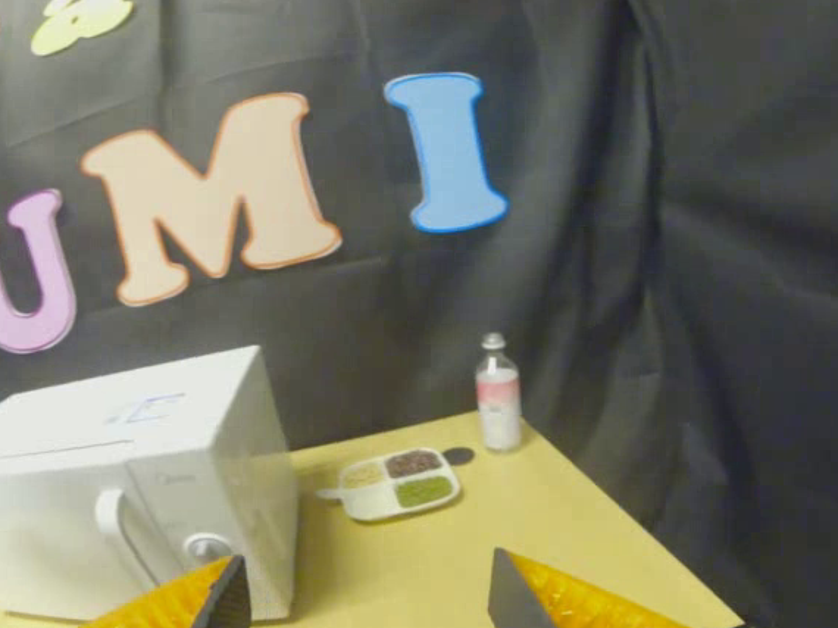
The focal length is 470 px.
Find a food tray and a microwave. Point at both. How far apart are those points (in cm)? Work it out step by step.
Food tray: pixel (402, 483), depth ≈ 61.0 cm
Microwave: pixel (115, 478), depth ≈ 32.6 cm
Offset across the image ≈ 26.2 cm
Depth offset = 61.0 - 32.6 = 28.4 cm
Distance = sqrt(offset across the image^2 + depth offset^2) = sqrt(26.2^2 + 28.4^2) = 38.6 cm
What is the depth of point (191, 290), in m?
0.682
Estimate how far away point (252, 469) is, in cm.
42.2
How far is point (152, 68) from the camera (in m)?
0.552
